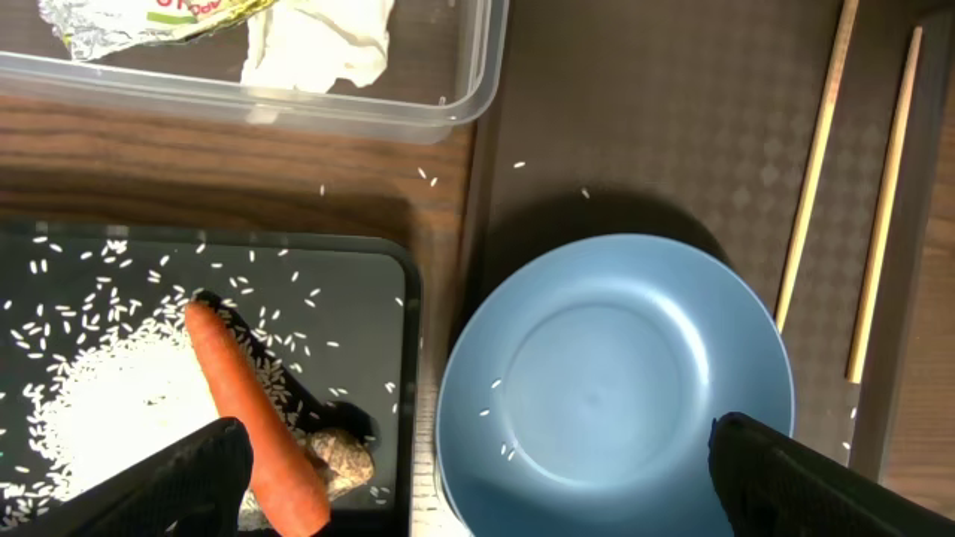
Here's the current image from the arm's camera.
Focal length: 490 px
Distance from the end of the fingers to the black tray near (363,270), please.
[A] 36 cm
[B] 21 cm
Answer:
[B]
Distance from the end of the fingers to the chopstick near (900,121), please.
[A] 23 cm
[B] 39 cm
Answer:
[B]
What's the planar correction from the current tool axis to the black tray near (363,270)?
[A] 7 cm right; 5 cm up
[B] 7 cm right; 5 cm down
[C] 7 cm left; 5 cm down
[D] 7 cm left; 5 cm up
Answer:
[C]
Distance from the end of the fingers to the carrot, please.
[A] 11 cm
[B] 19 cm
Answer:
[B]
